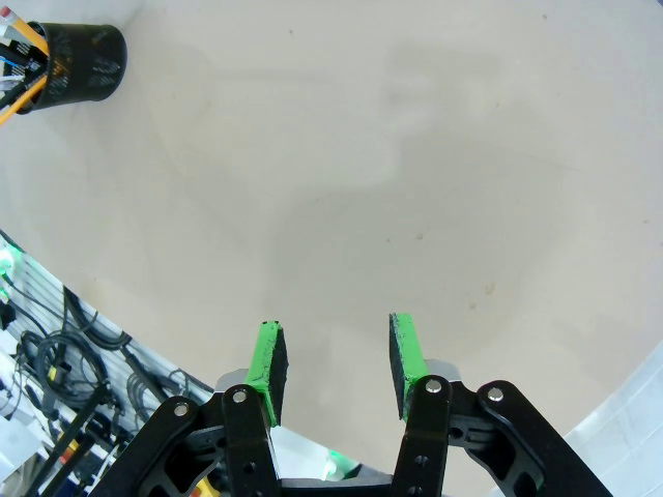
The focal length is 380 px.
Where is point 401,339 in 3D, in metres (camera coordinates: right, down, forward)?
(0.023, 0.027, 0.122)

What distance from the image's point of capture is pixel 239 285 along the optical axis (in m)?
0.354

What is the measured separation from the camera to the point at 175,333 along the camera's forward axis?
40.0 cm

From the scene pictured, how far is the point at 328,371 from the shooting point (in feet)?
1.233

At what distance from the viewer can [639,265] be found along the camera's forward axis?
0.267 m

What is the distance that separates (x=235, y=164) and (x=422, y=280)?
7.41 inches

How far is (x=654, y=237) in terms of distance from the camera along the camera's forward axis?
0.254 m

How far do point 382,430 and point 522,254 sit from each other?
0.825 feet

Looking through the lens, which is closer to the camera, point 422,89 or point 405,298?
point 422,89

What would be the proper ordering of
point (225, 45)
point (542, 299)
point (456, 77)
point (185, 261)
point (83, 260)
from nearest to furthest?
point (456, 77)
point (225, 45)
point (542, 299)
point (185, 261)
point (83, 260)

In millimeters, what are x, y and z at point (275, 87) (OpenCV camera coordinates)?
(-46, -135, 275)

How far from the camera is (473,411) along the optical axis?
0.298 feet

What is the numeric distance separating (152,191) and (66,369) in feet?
2.138

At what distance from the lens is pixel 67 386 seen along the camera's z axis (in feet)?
2.315

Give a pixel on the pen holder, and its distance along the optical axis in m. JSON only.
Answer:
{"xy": [86, 61], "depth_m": 0.239}

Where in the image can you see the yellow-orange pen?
[35, 37]

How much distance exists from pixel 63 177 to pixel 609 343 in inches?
24.53

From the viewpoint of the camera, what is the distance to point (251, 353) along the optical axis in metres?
0.386

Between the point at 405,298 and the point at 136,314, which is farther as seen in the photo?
the point at 136,314
